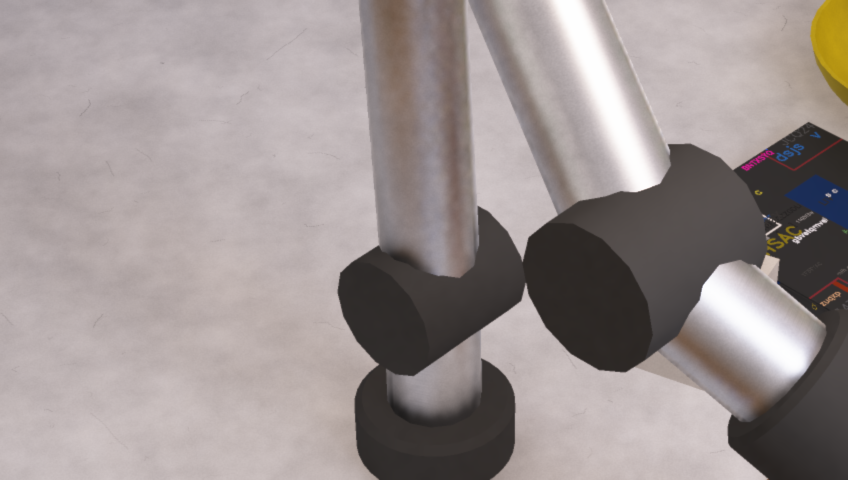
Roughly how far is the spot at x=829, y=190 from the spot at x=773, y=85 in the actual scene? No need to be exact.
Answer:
Somewhere around 140 mm.
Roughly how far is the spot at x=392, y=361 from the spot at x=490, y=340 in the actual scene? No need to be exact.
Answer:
Somewhere around 149 mm.
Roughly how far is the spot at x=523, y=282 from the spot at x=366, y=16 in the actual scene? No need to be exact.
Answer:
Somewhere around 176 mm.
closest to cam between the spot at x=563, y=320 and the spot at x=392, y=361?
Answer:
The spot at x=563, y=320 is the nearer one.
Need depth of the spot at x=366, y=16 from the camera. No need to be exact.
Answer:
I'd say 937 mm.
